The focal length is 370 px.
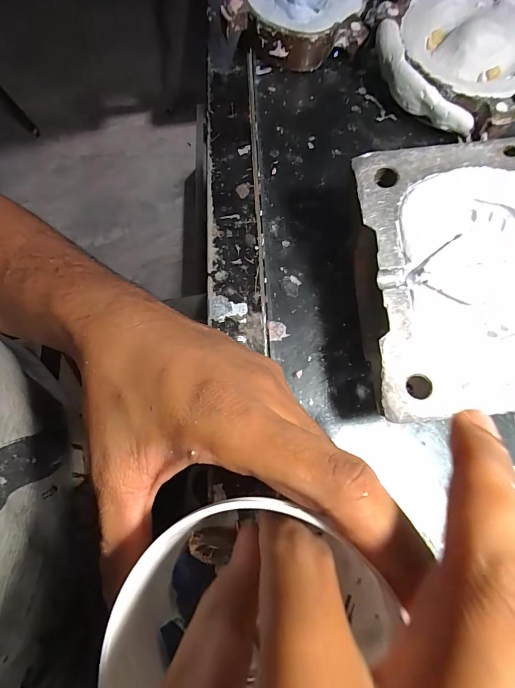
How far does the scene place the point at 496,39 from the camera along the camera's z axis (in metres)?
0.236

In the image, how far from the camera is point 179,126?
122.4cm

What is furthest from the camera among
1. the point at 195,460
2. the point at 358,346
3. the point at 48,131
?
the point at 48,131

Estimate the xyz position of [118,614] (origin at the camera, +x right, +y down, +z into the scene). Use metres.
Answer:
(-0.043, 0.083, 0.113)

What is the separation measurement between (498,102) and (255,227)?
16.5 cm

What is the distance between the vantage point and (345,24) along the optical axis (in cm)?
25.1

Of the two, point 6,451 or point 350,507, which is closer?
point 350,507

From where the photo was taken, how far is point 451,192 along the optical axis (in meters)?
0.175

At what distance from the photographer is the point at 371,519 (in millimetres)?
101

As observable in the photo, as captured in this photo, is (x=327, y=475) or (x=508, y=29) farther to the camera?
(x=508, y=29)

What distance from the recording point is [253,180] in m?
0.235

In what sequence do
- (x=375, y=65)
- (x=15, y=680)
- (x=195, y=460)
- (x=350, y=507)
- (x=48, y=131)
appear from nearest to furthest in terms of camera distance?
(x=350, y=507), (x=195, y=460), (x=15, y=680), (x=375, y=65), (x=48, y=131)

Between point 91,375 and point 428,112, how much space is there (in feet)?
0.860

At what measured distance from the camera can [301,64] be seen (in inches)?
10.19

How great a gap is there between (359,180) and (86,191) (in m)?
1.319

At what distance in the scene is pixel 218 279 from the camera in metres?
0.214

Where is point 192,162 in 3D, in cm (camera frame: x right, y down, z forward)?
(-21.5, -59.6, 118.4)

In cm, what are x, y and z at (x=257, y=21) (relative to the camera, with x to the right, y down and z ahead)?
(-0.1, -21.4, 24.0)

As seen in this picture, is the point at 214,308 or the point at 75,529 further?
the point at 75,529

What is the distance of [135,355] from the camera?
0.144 m

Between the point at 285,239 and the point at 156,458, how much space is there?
0.487ft

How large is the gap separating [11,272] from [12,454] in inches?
4.46
